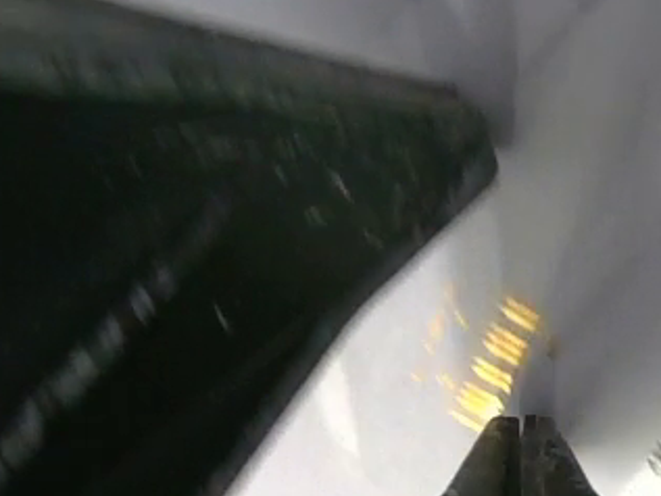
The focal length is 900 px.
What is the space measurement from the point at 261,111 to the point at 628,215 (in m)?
0.05

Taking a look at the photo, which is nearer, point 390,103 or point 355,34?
point 390,103

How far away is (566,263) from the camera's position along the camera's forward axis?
0.412 ft

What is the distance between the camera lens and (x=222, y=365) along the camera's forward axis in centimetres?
10.1

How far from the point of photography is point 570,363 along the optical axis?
13.5 cm

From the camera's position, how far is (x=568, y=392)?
139mm

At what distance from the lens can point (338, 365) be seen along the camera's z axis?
16.7 centimetres

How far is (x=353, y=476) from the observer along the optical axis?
18.4 cm

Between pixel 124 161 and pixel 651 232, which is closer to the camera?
pixel 124 161

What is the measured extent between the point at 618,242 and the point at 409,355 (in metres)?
0.05

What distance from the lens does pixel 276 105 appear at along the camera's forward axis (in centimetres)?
9.2

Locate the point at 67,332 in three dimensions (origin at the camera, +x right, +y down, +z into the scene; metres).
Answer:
(-0.022, 0.008, 0.084)

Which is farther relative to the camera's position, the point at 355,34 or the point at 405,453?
the point at 405,453

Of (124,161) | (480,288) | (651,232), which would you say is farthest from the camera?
(480,288)

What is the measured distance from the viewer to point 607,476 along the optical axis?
0.477 feet

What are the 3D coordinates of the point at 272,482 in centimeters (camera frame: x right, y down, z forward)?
(-1.2, 5.2, 20.3)

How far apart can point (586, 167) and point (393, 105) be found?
3.0cm

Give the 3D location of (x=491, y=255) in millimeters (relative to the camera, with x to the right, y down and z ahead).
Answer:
(24, 1, 133)

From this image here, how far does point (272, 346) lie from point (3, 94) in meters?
0.04

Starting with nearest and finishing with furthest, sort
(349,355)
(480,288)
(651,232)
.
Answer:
(651,232) → (480,288) → (349,355)

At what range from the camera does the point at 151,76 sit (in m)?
0.08

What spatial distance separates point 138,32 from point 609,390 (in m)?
0.09
